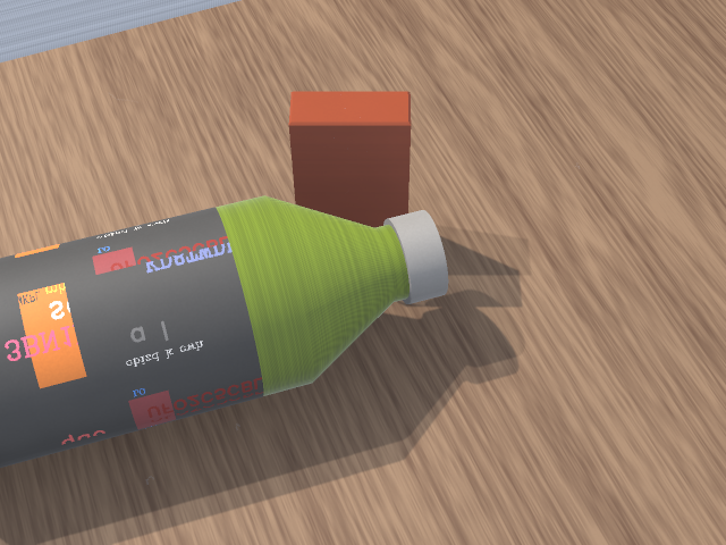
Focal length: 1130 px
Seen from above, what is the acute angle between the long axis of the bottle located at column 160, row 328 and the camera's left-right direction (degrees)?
18

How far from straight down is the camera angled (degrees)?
38

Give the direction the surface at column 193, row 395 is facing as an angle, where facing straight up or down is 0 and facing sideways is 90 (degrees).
88

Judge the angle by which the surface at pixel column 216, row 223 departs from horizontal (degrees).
17

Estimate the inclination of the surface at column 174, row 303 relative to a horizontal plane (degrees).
28

